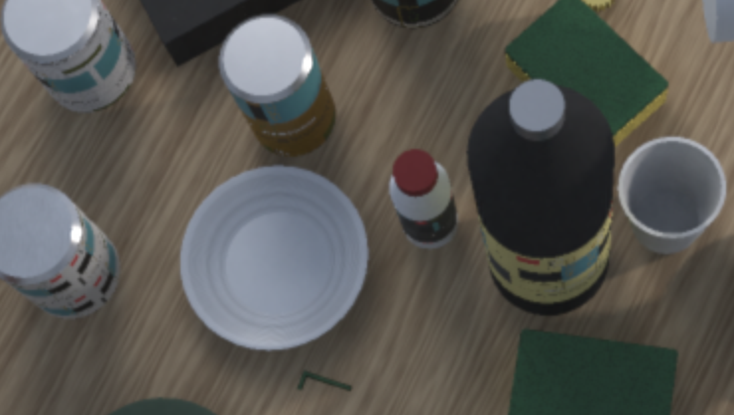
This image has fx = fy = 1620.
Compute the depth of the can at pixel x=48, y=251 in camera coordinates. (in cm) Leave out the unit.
112.4
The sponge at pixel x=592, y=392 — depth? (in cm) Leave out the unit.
112.4
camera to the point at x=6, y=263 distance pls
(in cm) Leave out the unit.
112.5
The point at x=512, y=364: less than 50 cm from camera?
No
